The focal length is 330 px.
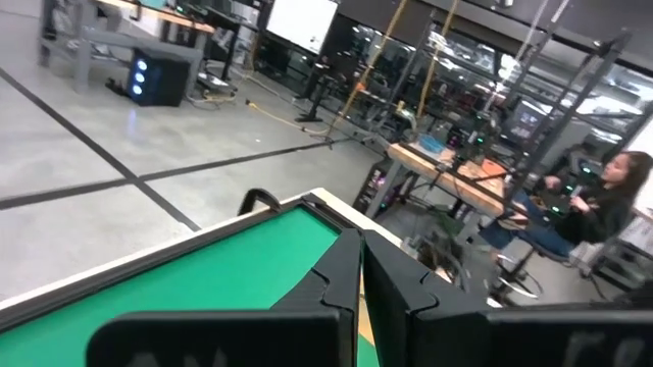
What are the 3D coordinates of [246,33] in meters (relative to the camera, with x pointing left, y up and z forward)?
(1.205, 2.218, 4.748)

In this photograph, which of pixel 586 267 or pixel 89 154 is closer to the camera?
pixel 89 154

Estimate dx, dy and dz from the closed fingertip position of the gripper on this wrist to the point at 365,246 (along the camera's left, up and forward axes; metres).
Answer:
(0.000, 0.003, -0.017)

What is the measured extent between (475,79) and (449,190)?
3.013 metres

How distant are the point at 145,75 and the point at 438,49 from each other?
354.0 centimetres

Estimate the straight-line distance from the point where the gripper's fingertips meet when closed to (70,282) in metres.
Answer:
0.509

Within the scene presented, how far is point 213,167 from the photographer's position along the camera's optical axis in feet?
8.679

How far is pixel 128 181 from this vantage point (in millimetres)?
2056

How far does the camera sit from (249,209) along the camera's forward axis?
83.9 cm

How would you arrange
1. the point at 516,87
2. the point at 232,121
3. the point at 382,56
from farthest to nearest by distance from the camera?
the point at 382,56 > the point at 516,87 > the point at 232,121

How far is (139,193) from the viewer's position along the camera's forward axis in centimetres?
200.3

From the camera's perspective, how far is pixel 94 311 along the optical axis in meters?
0.441

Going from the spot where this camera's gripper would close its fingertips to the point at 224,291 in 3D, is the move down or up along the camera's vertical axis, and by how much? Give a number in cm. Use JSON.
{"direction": "down", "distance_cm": 15.8}

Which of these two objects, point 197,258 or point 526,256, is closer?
point 197,258

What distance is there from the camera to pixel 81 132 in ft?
7.588

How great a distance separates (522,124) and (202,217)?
9.413 feet

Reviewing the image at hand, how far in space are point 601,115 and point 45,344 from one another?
16.790 ft

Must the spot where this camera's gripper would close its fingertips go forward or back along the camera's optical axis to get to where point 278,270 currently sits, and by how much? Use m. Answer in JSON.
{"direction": "forward", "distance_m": 0.552}

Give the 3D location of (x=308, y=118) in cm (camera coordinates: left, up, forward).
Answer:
(31.8, 101.9, 495.6)

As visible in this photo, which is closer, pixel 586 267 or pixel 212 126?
pixel 212 126

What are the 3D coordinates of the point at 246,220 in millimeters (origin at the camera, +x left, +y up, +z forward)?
(187, -76, 740)

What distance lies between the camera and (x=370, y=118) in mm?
4947

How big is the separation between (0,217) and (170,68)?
2.030 metres

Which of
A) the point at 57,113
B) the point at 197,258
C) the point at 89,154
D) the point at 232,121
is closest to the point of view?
the point at 197,258

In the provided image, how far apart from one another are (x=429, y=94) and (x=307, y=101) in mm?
1991

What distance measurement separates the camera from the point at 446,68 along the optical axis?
14.551 feet

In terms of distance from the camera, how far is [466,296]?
2.50 inches
